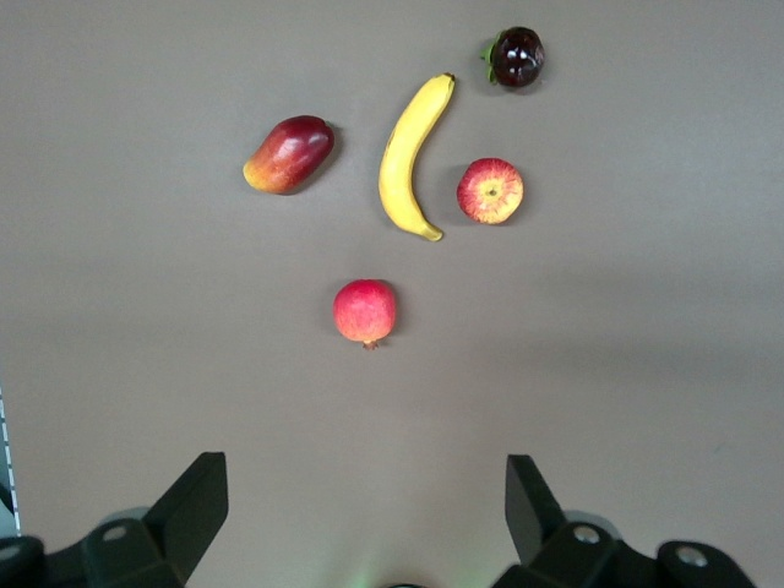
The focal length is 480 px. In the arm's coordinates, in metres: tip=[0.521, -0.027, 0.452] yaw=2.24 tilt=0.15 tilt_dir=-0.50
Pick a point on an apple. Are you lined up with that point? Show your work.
Apple: at (491, 183)
Where the gripper would land: (437, 294)
Gap right in the picture ≈ 0.064 m
Gap up in the picture ≈ 0.132 m
Picture right, in the arm's axes = (cos(yaw), sin(yaw)) = (cos(2.24), sin(2.24)) = (-0.620, 0.784)
Picture up, in the arm's axes = (-sin(yaw), cos(yaw)) = (-0.784, -0.620)
Move = gap right × picture right + gap up × picture up = 0.064 × (-0.620, 0.784) + 0.132 × (-0.784, -0.620) = (-0.143, -0.032) m
Goal = tip + move = (0.521, -0.027) + (-0.143, -0.032) = (0.378, -0.059) m
Length of the move = √((-0.143)² + (-0.032)²) = 0.147 m
Lined up (within 0.02 m)? 0.147 ≥ 0.02, so no
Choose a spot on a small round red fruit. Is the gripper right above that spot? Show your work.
Small round red fruit: at (363, 306)
Where the gripper would land: (437, 294)
Gap right in the picture ≈ -0.085 m
Gap up in the picture ≈ -0.006 m
Picture right, in the arm's axes = (cos(yaw), sin(yaw)) = (cos(2.24), sin(2.24)) = (-0.620, 0.784)
Picture up, in the arm's axes = (-sin(yaw), cos(yaw)) = (-0.784, -0.620)
Move = gap right × picture right + gap up × picture up = -0.085 × (-0.620, 0.784) + (-0.006) × (-0.784, -0.620) = (0.057, -0.063) m
Goal = tip + move = (0.521, -0.027) + (0.057, -0.063) = (0.578, -0.090) m
Length of the move = √(0.057² + (-0.063)²) = 0.085 m
Lined up (within 0.02 m)? 0.085 ≥ 0.02, so no
